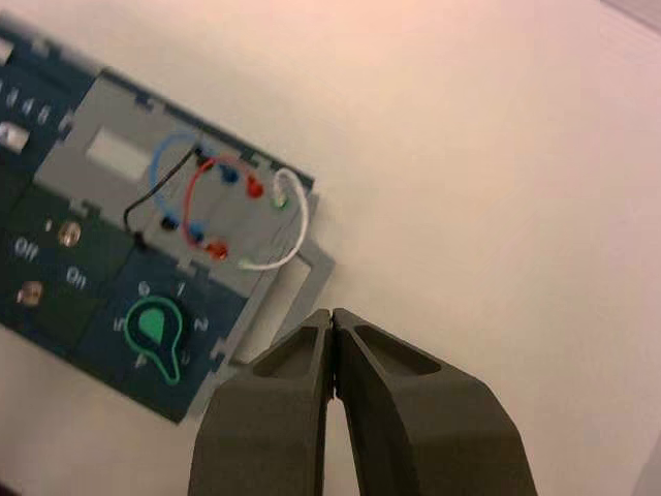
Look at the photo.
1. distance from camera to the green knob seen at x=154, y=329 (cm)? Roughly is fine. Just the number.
31
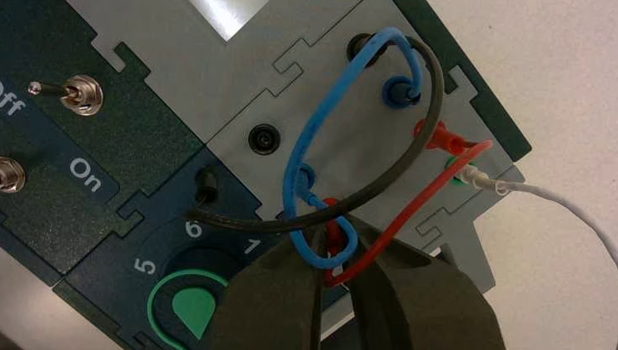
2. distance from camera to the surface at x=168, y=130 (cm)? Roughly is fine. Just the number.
15
